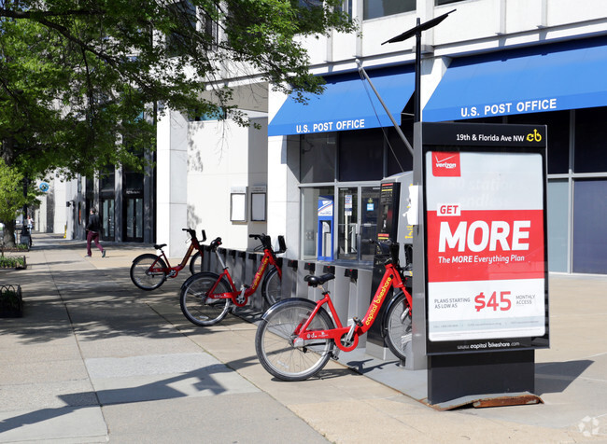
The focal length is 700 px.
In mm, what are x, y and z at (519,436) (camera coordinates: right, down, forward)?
(1498, 1485, 4871)

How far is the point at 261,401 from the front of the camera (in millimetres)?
5742

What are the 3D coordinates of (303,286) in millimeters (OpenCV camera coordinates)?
(6, 879, 9516)

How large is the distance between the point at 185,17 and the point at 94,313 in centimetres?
485

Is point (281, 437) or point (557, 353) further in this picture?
point (557, 353)

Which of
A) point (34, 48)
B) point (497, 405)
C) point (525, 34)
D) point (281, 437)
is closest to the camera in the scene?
point (281, 437)

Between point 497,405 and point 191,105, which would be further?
point 191,105

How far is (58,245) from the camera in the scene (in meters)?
36.2

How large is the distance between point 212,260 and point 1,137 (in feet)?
51.8

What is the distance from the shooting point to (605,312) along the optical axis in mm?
10828

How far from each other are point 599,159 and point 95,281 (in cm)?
1209

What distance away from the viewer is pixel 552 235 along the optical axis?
57.8ft

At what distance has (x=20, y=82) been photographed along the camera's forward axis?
74.0ft

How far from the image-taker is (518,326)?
5.81m

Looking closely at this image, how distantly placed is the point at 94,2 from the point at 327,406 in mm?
7478

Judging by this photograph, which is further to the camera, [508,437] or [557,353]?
[557,353]

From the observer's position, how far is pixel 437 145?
568cm

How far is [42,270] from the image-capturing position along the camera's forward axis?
19250 millimetres

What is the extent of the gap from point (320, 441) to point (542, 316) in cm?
231

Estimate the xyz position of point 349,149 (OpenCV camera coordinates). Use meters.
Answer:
(1.40, -2.19, 21.23)

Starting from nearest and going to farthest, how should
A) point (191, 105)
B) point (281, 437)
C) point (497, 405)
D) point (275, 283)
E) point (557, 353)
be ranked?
point (281, 437), point (497, 405), point (557, 353), point (275, 283), point (191, 105)

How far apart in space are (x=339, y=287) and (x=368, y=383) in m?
1.74

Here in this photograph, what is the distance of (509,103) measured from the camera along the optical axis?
16.2 meters
